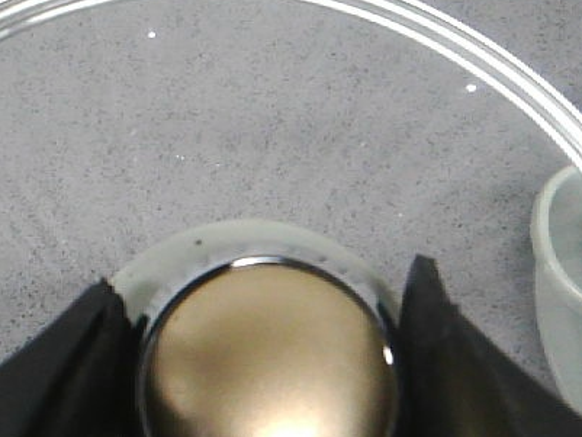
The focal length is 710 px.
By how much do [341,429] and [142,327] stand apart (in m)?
0.034

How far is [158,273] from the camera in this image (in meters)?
0.119

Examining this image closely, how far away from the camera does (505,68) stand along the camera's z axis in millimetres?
182

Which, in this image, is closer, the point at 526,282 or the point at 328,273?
the point at 328,273

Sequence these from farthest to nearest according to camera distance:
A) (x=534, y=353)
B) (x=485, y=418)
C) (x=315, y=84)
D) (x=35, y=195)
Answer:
1. (x=315, y=84)
2. (x=35, y=195)
3. (x=534, y=353)
4. (x=485, y=418)

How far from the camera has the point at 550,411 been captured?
0.278 ft

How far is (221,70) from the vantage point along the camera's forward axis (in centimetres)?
46.7

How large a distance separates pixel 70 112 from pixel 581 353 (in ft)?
1.080

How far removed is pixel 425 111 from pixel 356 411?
0.374 meters

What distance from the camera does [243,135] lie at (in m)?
0.449

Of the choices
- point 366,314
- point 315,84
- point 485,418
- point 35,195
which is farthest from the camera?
point 315,84

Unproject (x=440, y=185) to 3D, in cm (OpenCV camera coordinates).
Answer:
(9.2, -2.1, 43.9)

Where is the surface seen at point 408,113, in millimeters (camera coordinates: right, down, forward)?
(76, -67, 457)

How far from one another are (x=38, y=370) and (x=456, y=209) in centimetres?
37.1

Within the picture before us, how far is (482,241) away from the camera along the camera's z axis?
42.6 centimetres

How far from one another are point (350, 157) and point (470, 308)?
11.6cm

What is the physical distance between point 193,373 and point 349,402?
0.023 m

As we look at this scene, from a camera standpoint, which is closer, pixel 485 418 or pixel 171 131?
pixel 485 418

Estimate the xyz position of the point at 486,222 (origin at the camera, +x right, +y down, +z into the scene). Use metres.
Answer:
(0.117, 0.002, 0.431)

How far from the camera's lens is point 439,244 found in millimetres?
425

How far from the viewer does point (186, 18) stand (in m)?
0.481

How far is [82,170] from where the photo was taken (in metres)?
0.438

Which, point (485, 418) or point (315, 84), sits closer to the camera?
point (485, 418)
